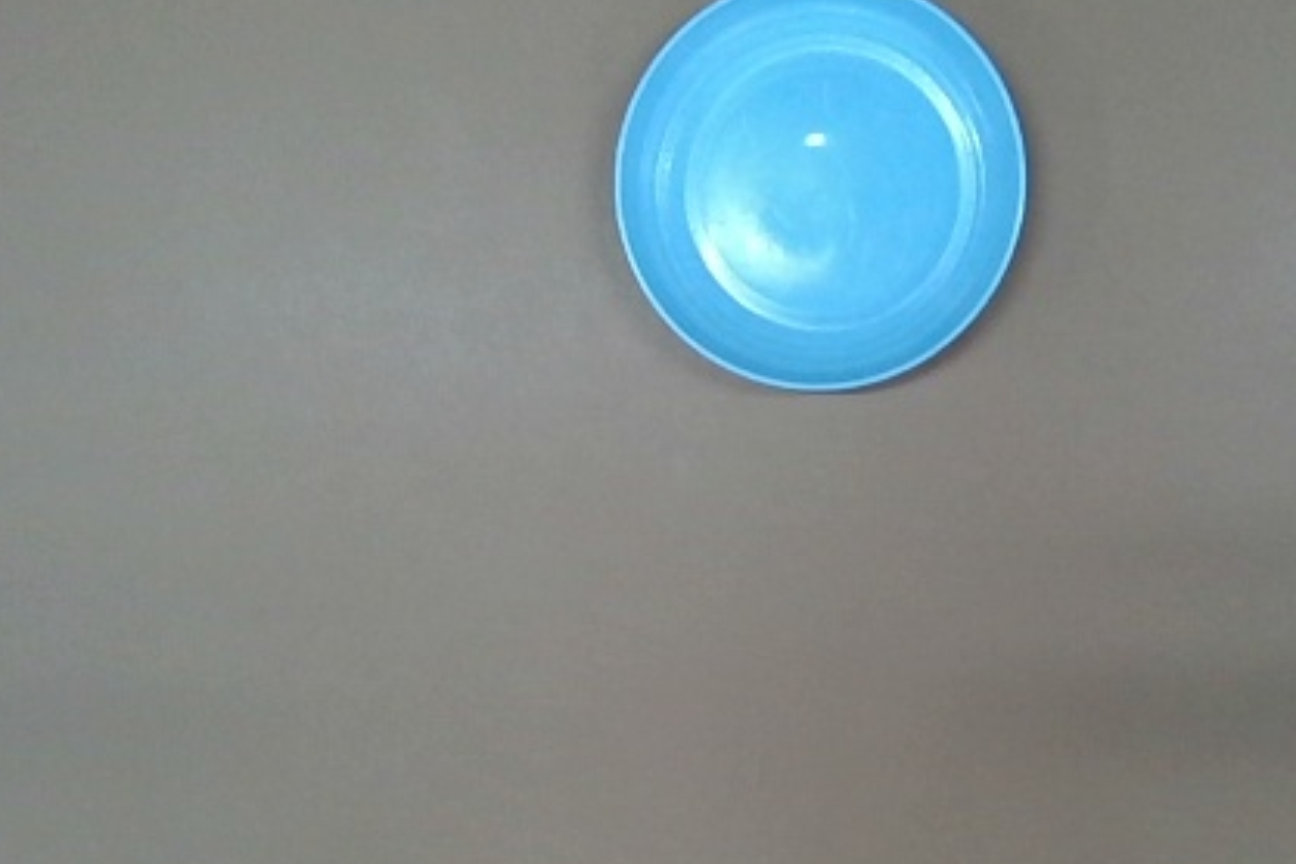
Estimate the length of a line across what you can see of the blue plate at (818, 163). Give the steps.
Real size ≈ 19.8 cm
Edge pixels: (616, 181), (1024, 181)
Apparent size = 1024 - 616 = 408 px
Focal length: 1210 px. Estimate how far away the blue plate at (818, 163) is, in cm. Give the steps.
Distance from the camera = focal length × real size / apparent size = 1210 × 19.8 / 408 = 58.7 cm
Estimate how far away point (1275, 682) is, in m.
0.620
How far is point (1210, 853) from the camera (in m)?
0.631
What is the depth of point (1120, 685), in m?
0.624
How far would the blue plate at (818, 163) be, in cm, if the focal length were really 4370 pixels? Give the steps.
Distance from the camera = focal length × real size / apparent size = 4370 × 19.8 / 408 = 212.1 cm
